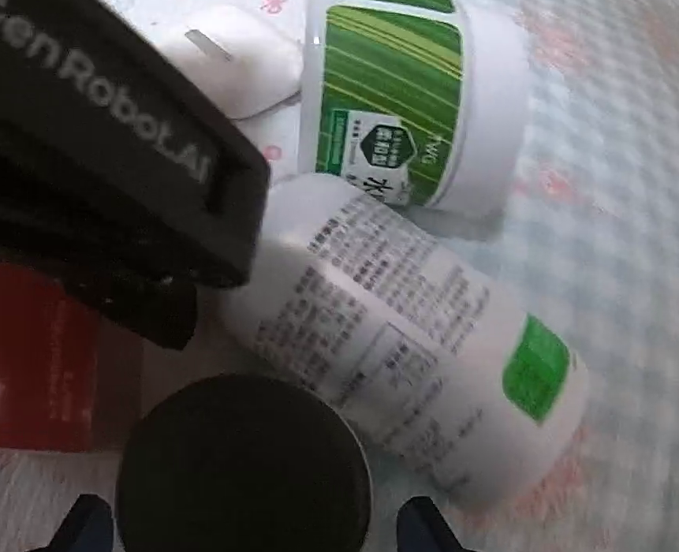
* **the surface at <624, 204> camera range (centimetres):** 16
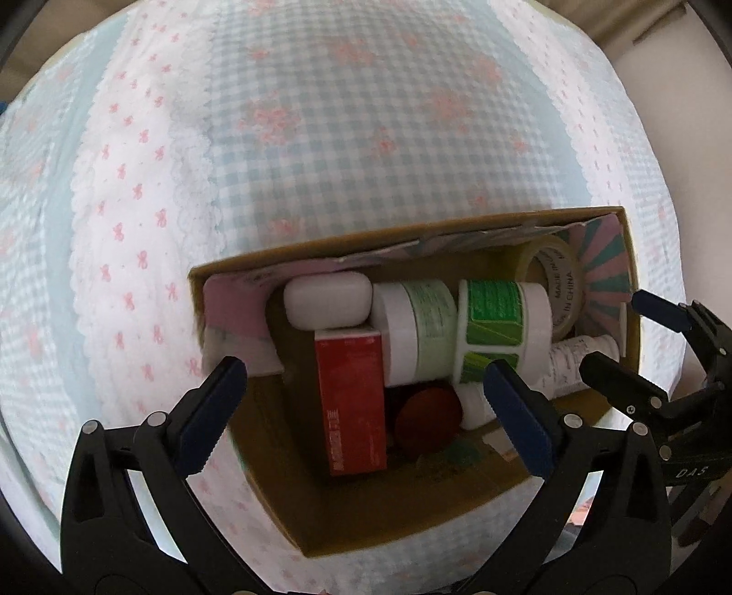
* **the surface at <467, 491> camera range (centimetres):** 14
